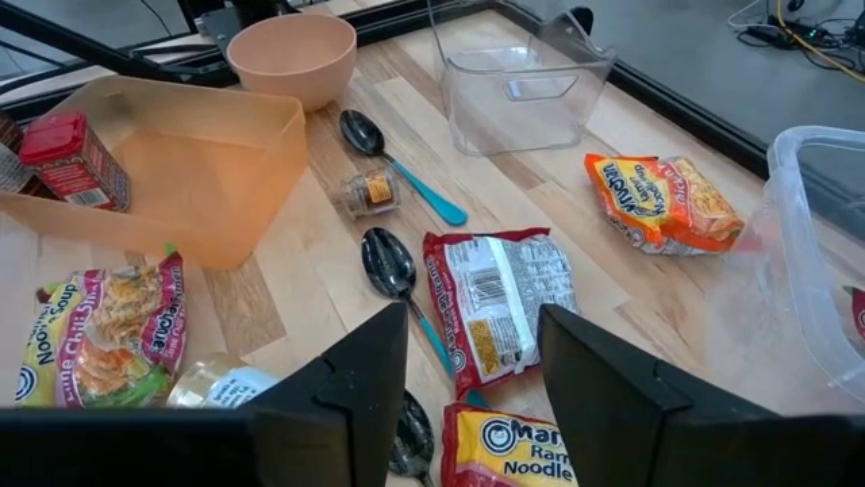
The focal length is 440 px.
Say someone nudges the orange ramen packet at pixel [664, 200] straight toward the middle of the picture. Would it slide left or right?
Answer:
Left.
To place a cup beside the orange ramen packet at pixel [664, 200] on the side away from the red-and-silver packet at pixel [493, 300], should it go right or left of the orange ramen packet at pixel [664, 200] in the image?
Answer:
Right.
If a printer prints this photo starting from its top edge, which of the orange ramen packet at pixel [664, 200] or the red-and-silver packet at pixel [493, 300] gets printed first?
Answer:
The orange ramen packet.
